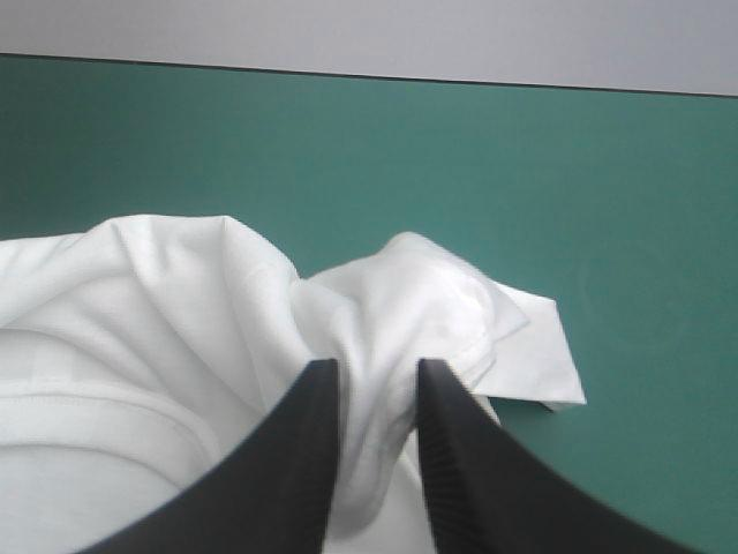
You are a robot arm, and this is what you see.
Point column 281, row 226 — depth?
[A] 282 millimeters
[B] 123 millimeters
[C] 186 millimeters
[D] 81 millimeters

[A] 282 millimeters

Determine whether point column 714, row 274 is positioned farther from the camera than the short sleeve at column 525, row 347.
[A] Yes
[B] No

[A] Yes

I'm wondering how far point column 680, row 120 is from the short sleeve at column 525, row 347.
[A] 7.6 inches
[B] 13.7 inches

[A] 7.6 inches

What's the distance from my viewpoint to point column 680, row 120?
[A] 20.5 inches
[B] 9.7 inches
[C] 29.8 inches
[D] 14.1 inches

[D] 14.1 inches

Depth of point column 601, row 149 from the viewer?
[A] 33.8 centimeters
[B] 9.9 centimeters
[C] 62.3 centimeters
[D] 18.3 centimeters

[A] 33.8 centimeters

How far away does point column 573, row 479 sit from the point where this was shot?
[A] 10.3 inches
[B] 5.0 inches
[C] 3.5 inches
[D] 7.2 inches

[A] 10.3 inches

